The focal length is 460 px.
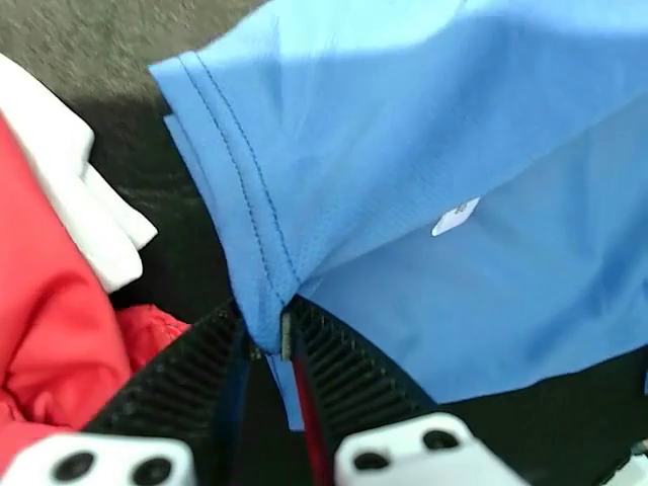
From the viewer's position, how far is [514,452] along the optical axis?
0.279m

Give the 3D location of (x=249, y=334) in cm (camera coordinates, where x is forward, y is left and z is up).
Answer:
(12.2, 1.7, -2.6)

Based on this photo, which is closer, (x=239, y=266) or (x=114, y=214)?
(x=239, y=266)

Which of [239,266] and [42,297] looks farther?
[42,297]

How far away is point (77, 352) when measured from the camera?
0.593 ft

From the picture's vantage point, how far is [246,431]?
26.2 cm

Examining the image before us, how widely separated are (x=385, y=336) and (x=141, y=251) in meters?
0.120

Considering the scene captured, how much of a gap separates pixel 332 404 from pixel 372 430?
1.1cm

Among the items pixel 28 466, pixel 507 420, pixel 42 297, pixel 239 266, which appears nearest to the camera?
pixel 28 466

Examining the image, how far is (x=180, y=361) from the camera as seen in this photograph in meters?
0.099

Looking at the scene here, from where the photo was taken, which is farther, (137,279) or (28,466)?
(137,279)

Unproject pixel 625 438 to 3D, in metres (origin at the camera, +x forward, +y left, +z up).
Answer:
(0.279, -0.190, -0.124)

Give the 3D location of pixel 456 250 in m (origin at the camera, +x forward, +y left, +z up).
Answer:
(0.214, -0.066, -0.007)

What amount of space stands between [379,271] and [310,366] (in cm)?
11.5

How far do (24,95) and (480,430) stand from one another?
280mm

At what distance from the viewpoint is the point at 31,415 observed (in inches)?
8.15

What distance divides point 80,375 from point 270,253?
0.119 m

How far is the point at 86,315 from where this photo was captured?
0.177m

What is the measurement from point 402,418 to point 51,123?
0.553ft

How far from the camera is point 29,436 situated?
0.202m

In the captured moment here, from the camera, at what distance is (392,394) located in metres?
0.090

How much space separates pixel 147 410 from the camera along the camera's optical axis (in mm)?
86

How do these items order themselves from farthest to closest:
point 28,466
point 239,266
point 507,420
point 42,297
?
point 507,420 → point 42,297 → point 239,266 → point 28,466
